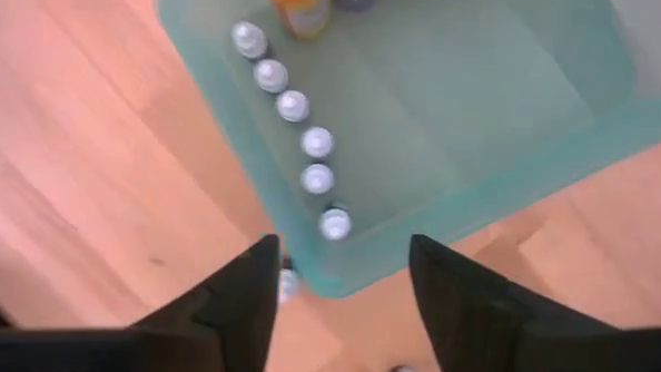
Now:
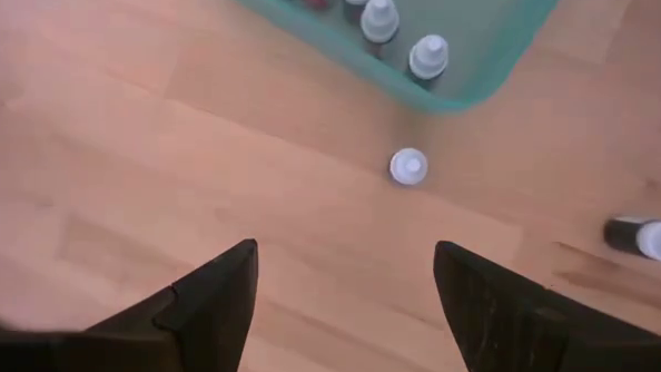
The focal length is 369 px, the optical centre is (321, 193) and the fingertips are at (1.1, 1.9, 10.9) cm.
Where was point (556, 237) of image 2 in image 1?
[362, 360]
